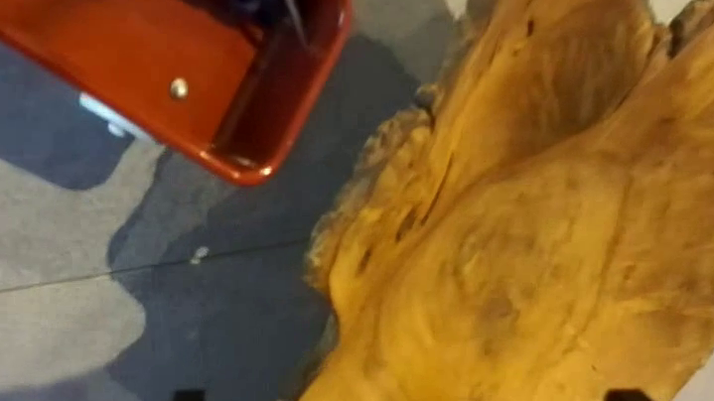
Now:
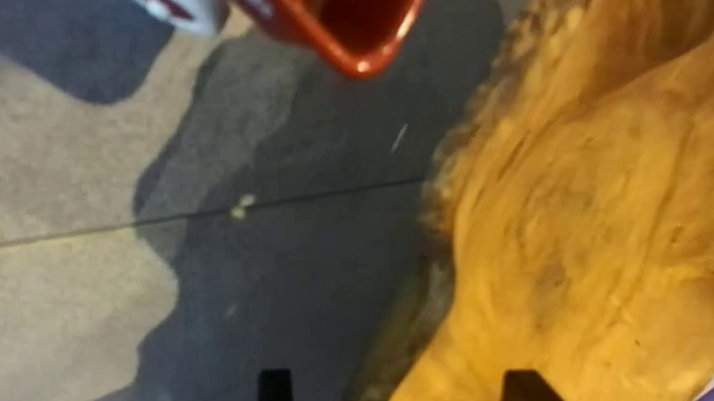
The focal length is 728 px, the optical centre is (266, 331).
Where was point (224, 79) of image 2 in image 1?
[179, 166]
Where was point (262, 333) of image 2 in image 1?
[220, 354]
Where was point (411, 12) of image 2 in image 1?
[290, 139]
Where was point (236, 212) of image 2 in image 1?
[193, 261]
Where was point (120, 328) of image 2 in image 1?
[98, 350]
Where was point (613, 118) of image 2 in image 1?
[545, 176]
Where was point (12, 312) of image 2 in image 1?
[13, 338]
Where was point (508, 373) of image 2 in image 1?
moved
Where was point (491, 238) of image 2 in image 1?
[424, 279]
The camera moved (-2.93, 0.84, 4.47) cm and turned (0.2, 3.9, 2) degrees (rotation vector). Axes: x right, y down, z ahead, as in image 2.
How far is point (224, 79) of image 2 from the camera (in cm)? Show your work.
Same point in image 1: (179, 166)
Lens distortion: small
Without the rotation = (179, 166) rotated by (-0.2, -3.9, -2) degrees = (123, 171)
Parallax in x = 123 - 224 = -101 px
Pixels from centre = 123 - 266 = -143 px
Depth = (focal length * move right - pixels from centre * move ahead) / parallax = (728 * (-2.93) - (-143) * 4.47) / (-101) = (-2133.04 - (-639.21)) / (-101) = -1493.83 / (-101) = 14.8 cm
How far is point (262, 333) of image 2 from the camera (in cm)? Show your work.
Same point in image 1: (220, 354)
Lens distortion: small
Without the rotation = (220, 354) rotated by (-0.2, -3.9, -2) degrees = (171, 359)
Parallax in x = 171 - 262 = -91 px
Pixels from centre = 171 - 266 = -95 px
Depth = (focal length * move right - pixels from centre * move ahead) / parallax = (728 * (-2.93) - (-95) * 4.47) / (-91) = (-2133.04 - (-424.65)) / (-91) = -1708.39 / (-91) = 18.8 cm
